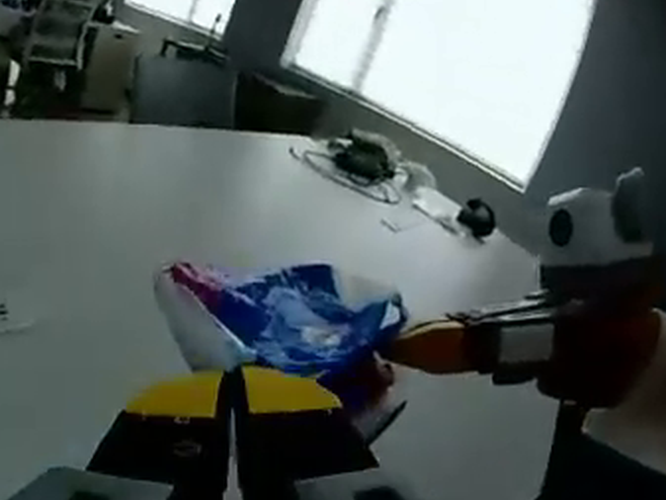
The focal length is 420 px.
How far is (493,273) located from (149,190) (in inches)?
36.80

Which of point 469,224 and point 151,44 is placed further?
point 151,44

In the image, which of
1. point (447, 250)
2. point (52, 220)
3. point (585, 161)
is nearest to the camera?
point (52, 220)

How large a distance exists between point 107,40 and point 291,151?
7.602ft

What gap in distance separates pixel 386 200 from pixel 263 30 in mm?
1975

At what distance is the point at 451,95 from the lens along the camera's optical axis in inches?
84.17

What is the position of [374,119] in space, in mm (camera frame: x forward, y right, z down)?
(2327, 257, -736)

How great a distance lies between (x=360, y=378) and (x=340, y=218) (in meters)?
0.816

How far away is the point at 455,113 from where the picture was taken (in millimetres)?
2146

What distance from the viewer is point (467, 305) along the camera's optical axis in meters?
0.902

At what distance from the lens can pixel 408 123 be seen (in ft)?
7.424

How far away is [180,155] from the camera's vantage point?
92.2cm

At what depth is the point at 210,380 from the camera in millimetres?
103

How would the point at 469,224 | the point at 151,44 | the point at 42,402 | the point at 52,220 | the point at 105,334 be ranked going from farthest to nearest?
1. the point at 151,44
2. the point at 469,224
3. the point at 52,220
4. the point at 105,334
5. the point at 42,402

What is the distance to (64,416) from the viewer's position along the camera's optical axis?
30.1 cm

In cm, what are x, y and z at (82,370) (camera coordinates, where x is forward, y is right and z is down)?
(35.1, -24.0, 13.1)

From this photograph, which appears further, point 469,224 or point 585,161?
point 585,161

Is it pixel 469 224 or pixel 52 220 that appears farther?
pixel 469 224

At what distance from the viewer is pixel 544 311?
21.6cm

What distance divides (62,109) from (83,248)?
2.943 m

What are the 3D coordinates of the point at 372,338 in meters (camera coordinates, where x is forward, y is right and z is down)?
(0.210, 0.021, 0.045)

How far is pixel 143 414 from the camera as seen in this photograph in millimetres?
85

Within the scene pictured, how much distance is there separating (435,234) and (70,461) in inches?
43.79
